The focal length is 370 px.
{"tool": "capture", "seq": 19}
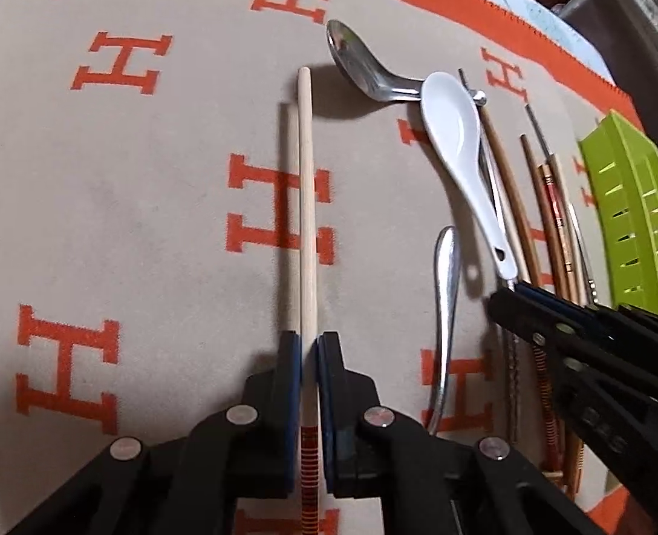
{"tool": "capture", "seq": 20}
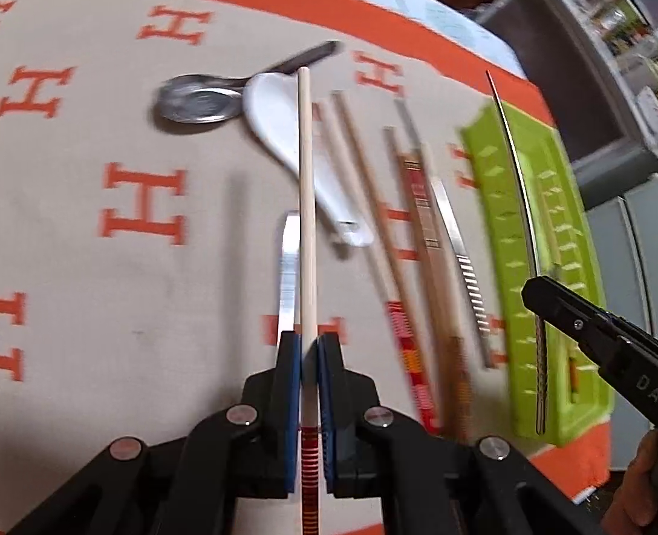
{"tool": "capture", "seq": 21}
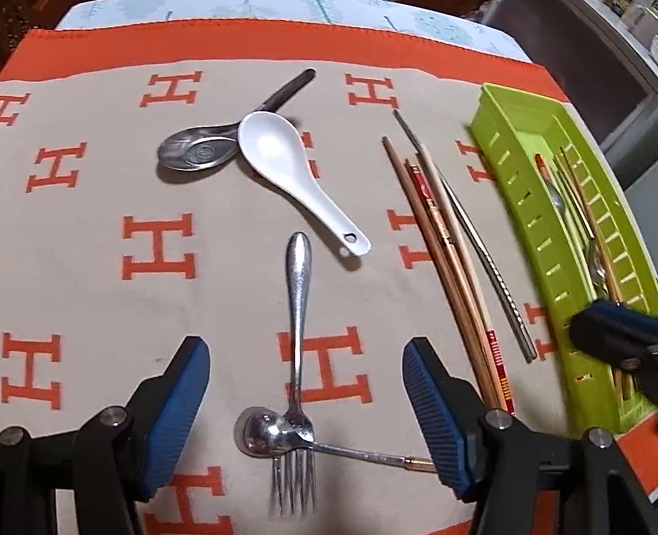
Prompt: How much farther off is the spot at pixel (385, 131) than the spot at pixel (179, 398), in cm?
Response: 19.8

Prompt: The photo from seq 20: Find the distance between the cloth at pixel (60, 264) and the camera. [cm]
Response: 15.1

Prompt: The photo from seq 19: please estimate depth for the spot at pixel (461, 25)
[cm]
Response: 24.7

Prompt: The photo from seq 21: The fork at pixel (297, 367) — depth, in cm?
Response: 19.4

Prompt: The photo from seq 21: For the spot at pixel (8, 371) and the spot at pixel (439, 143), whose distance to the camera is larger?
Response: spot at pixel (439, 143)

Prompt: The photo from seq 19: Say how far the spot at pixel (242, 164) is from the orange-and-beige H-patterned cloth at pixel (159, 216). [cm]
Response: 4.3

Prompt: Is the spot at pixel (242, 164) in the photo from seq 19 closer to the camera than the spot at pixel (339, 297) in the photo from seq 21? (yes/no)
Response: Yes.

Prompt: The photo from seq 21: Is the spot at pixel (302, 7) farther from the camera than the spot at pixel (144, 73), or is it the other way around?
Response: spot at pixel (302, 7)

